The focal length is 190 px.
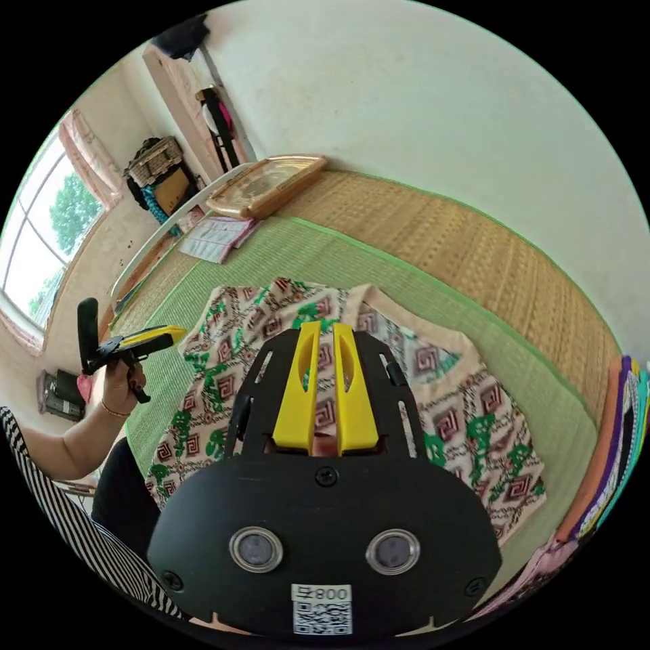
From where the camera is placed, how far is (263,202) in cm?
49.6

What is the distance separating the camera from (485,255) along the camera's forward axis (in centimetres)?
31.2

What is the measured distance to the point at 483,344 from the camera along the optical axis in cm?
26.3

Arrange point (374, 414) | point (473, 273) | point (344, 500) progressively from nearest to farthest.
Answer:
point (344, 500) < point (374, 414) < point (473, 273)

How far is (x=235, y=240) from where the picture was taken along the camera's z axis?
52.2cm

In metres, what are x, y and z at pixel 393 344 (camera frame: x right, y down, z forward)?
(0.110, 0.022, 0.306)

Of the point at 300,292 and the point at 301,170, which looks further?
the point at 301,170

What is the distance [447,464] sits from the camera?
0.215 meters

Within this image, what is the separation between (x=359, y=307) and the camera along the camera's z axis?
340 millimetres

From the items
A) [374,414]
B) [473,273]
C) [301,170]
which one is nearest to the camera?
[374,414]

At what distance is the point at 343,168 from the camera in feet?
1.742

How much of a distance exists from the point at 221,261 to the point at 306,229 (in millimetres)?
278

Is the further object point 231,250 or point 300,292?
point 231,250

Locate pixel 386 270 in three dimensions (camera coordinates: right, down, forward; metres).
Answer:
(0.118, -0.122, 0.361)

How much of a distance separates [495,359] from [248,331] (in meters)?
0.478

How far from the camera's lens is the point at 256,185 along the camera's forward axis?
2.106 feet

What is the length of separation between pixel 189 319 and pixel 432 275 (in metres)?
0.616

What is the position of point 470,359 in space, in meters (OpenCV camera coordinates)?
(0.232, 0.045, 0.257)

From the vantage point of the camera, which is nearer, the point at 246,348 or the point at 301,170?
the point at 246,348

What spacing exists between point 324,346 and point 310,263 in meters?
0.208

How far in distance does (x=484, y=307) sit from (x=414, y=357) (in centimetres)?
17.4

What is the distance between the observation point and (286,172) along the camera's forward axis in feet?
1.938

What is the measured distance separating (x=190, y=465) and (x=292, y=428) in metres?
0.461
